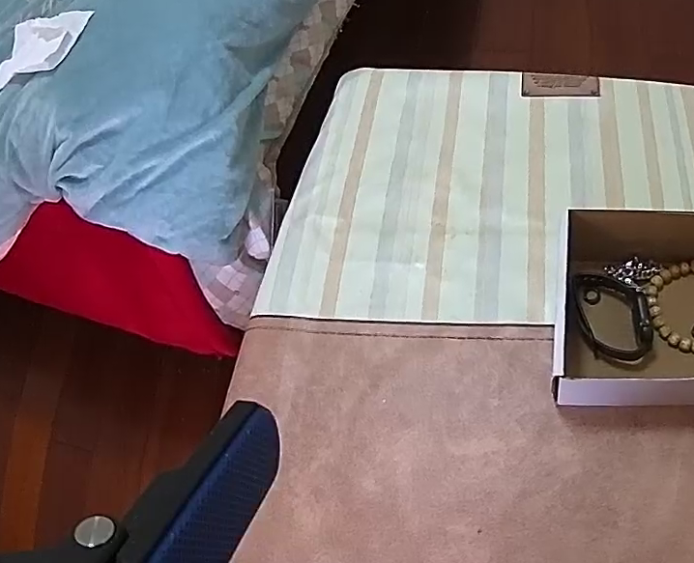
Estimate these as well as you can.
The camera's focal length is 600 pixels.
Estimate depth: the point at (239, 512). Measure in cm. That's 9.7 centimetres.
closer one? the point at (233, 454) / the point at (152, 371) It's the point at (233, 454).
distance camera the point at (652, 21)
Measure in cm. Looks like 109.4 centimetres.
Taking depth into account, what's the distance between the point at (152, 371) and the point at (415, 167) in cm? Estimated: 72.3 centimetres.
What's the length of the vector from the point at (72, 420) to the point at (454, 268) in cm? Around 90.3 centimetres, point to point.
